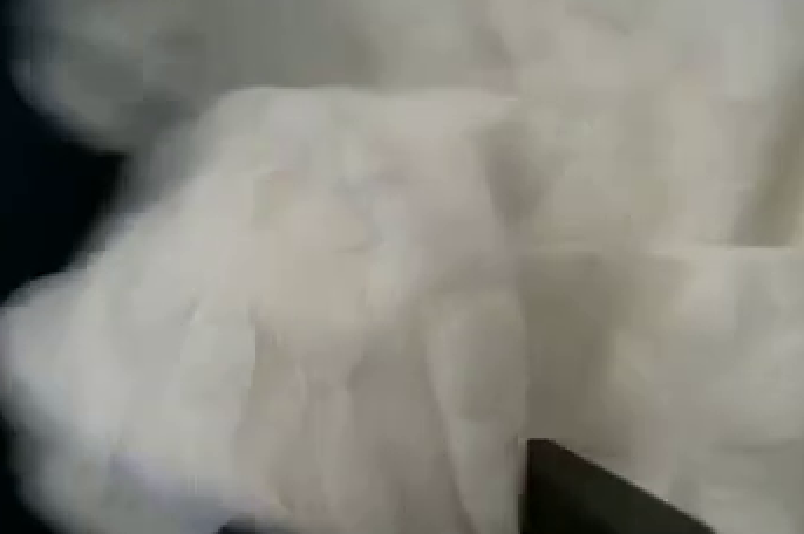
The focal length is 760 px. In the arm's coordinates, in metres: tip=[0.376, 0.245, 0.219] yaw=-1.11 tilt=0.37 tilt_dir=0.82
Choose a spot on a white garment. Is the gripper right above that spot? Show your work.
White garment: at (683, 221)
Going straight down, the gripper lands at: (443, 473)
Offset right in the image ≈ 0.041 m
Offset up in the image ≈ 0.040 m
Image right, in the arm's axes = (cos(yaw), sin(yaw)) = (cos(-1.11), sin(-1.11)) = (0.445, -0.896)
Image up, in the arm's axes = (-sin(yaw), cos(yaw)) = (0.896, 0.445)
Move = offset right × image right + offset up × image up = 0.041 × (0.445, -0.896) + 0.040 × (0.896, 0.445) = (0.054, -0.019) m
Goal = tip + move = (0.376, 0.245) + (0.054, -0.019) = (0.430, 0.226) m
Length of the move = √(0.054² + (-0.019)²) = 0.057 m
Lined up (within 0.02 m)? 0.057 ≥ 0.02, so no
